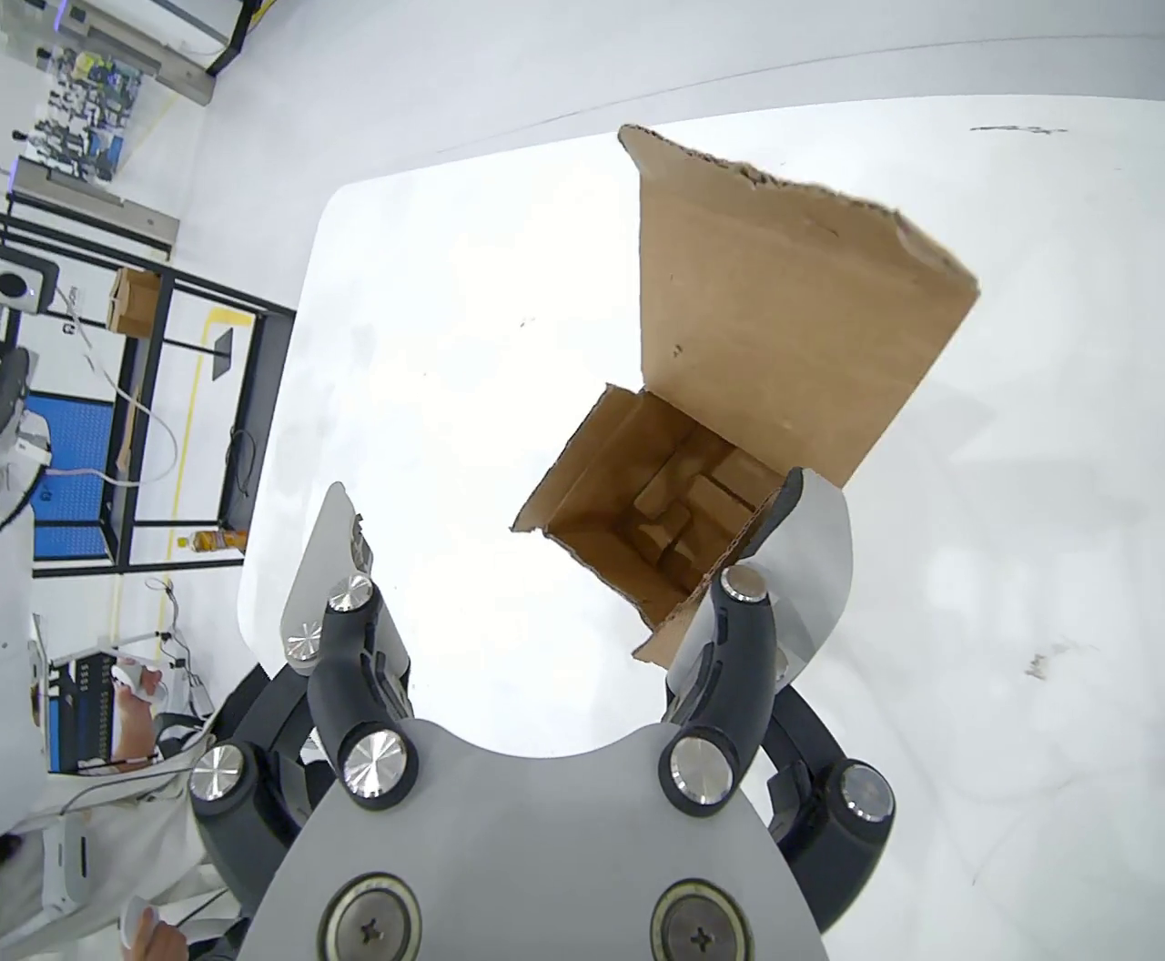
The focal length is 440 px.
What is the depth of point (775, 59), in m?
0.841
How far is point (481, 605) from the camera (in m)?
0.336
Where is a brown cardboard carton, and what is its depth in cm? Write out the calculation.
Location: (135, 288)
Edges: (127, 335), (139, 270)
Span in the image = sqrt((139 - 127)**2 + (335 - 270)**2) = 66 px
Real span ~ 15.3 cm
Depth = focal length * real span / span in the image = 440 * 15.3 / 66 = 102.0 cm
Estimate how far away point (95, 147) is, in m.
2.778
